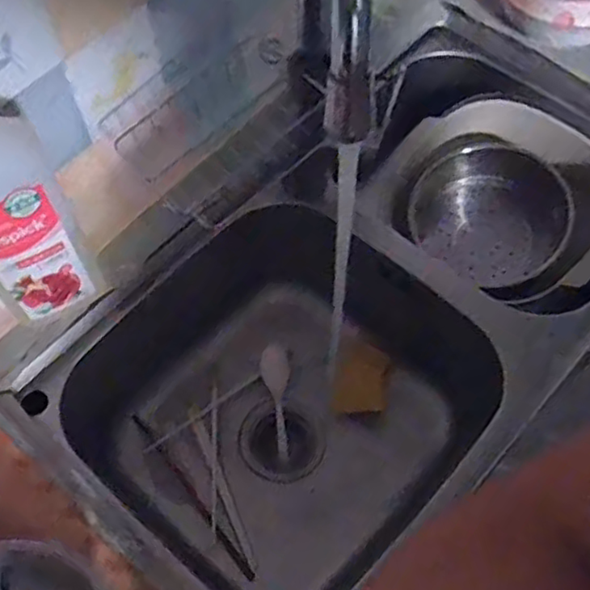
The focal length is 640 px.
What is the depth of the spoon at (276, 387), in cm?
84.2
